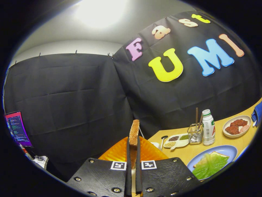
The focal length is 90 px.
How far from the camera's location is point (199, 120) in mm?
546

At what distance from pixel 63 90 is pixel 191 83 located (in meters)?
1.193

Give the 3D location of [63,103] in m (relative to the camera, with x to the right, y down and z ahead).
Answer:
(-0.664, 0.050, 0.685)

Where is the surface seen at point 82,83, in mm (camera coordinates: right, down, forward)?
(-541, -199, 885)

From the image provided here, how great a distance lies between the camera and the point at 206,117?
0.259 meters

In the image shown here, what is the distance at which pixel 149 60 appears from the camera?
0.866 metres

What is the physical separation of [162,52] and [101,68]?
808 millimetres

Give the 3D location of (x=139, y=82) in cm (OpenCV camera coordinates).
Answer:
(9.7, -21.2, 99.4)

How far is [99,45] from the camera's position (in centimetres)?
181.5

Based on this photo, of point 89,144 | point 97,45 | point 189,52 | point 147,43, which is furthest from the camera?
point 97,45

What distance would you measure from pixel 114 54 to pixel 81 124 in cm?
129.3

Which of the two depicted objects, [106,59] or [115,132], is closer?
[115,132]

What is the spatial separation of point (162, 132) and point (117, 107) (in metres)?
0.580

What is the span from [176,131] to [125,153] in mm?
674

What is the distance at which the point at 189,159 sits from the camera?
22.6 centimetres

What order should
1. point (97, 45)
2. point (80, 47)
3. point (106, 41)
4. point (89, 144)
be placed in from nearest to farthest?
1. point (89, 144)
2. point (80, 47)
3. point (97, 45)
4. point (106, 41)

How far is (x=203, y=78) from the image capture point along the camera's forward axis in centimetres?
50.2

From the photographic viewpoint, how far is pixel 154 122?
0.909 meters

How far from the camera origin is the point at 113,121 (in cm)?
91.8

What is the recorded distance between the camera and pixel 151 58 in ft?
2.779

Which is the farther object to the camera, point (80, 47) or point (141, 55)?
point (80, 47)

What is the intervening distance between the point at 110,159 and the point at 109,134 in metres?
0.861
